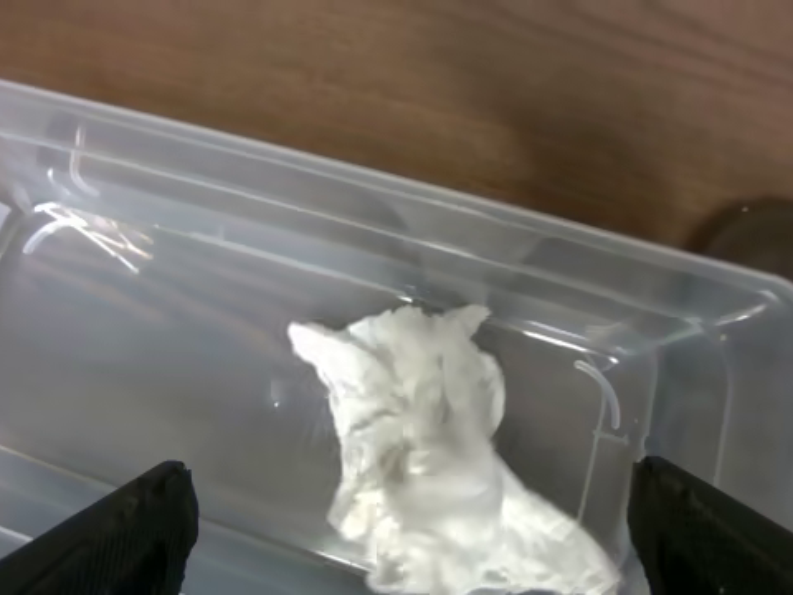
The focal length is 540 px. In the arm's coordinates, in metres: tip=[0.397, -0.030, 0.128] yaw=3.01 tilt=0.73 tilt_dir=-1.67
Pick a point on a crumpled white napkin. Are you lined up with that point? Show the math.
Crumpled white napkin: at (422, 437)
Going straight down, the gripper lands at: (410, 469)
Error right in the picture ≈ 0.005 m
Error up in the picture ≈ 0.011 m
Picture right, in the arm's axes = (cos(yaw), sin(yaw)) = (cos(3.01), sin(3.01)) = (-0.991, 0.131)
Picture up, in the arm's axes = (-sin(yaw), cos(yaw)) = (-0.131, -0.991)
Move = error right × picture right + error up × picture up = 0.005 × (-0.991, 0.131) + 0.011 × (-0.131, -0.991) = (-0.006, -0.010) m
Goal = tip + move = (0.397, -0.030) + (-0.006, -0.010) = (0.391, -0.040) m
Length of the move = √((-0.006)² + (-0.010)²) = 0.012 m
Lined up (within 0.02 m)? 0.012 < 0.02, so yes
